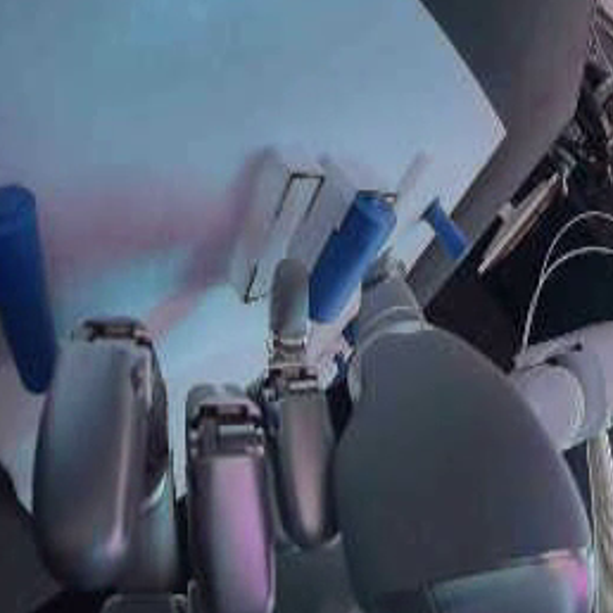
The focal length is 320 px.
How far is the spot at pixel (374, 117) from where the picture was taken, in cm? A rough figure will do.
I'd say 14 cm.
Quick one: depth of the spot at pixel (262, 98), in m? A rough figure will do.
Somewhere near 0.10 m.
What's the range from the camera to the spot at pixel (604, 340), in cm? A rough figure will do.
Looks like 28 cm.
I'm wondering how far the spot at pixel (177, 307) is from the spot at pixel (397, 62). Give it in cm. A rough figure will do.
13 cm or so.
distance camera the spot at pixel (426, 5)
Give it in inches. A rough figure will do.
4 in from the camera.
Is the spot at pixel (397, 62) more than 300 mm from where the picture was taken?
no
